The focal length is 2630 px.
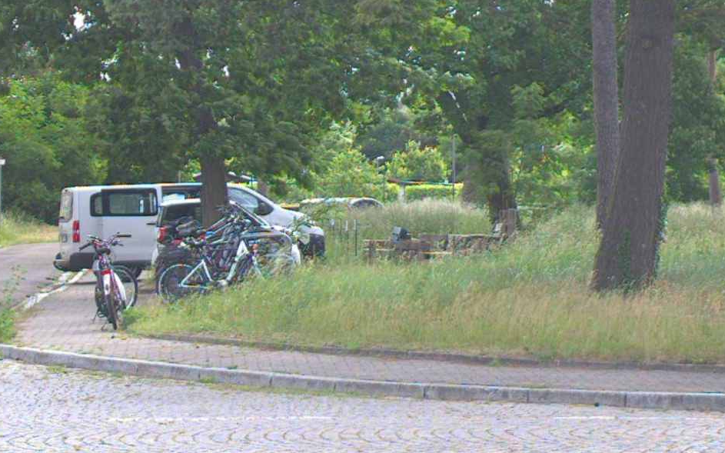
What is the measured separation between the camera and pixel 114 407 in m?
19.1

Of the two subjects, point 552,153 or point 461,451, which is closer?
point 461,451

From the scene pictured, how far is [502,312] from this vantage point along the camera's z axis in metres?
26.5

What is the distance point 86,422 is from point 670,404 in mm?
4828

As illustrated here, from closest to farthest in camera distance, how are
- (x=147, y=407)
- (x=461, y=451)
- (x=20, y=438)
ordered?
(x=461, y=451) → (x=20, y=438) → (x=147, y=407)

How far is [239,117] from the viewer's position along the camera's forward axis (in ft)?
139

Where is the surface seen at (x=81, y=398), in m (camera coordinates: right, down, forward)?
(-2.12, 1.29, 19.82)

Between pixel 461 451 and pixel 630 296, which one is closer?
pixel 461 451

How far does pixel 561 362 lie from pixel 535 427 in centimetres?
560

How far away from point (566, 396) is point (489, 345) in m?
2.97

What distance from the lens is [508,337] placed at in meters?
23.6

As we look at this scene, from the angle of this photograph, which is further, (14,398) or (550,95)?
(550,95)

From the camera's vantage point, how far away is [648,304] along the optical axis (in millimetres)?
27529

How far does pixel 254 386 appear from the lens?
2127 cm

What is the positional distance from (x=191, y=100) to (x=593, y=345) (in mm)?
19288

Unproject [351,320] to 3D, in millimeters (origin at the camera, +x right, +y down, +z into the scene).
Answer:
(-100, 899, 25344)

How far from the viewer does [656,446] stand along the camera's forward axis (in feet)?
50.0

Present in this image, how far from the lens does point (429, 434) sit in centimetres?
1628

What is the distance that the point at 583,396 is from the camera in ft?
66.3

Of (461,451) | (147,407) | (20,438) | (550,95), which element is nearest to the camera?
(461,451)

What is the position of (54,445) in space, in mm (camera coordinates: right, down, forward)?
(-1818, 1290, 15537)

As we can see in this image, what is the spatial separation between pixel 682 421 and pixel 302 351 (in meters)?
7.56

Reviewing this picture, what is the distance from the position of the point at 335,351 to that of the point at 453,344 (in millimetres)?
1313
